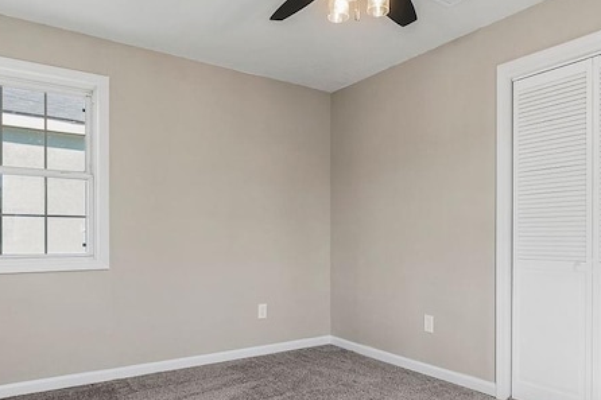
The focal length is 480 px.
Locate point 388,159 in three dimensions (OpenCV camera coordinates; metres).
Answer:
(0.74, -0.33, 4.05)

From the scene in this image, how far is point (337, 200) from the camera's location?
15.1 ft

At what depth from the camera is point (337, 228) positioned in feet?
15.1

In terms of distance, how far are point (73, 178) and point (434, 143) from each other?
8.66 feet

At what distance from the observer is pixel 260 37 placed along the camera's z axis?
3.49 metres

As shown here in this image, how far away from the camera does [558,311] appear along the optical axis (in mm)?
2829

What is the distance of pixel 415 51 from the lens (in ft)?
12.3

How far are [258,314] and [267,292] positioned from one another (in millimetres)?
206

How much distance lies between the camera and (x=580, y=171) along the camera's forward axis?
9.08 feet

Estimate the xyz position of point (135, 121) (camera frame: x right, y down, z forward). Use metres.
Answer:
(-1.23, -0.58, 3.63)

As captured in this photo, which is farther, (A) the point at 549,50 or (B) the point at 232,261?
(B) the point at 232,261

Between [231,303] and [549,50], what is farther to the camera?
[231,303]

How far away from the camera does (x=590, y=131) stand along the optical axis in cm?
273

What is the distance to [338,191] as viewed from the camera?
4.60m

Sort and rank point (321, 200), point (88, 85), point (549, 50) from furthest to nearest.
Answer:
point (321, 200) > point (88, 85) > point (549, 50)

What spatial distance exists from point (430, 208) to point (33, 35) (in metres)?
3.02

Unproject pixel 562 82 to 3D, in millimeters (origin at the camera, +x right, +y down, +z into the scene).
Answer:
(1542, -685, 2886)

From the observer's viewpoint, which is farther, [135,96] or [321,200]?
[321,200]

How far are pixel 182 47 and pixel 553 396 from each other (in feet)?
11.3

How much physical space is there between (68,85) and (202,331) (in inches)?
82.3

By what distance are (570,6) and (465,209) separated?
1.35 meters

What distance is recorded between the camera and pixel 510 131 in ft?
10.3

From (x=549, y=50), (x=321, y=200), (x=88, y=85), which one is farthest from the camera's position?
(x=321, y=200)
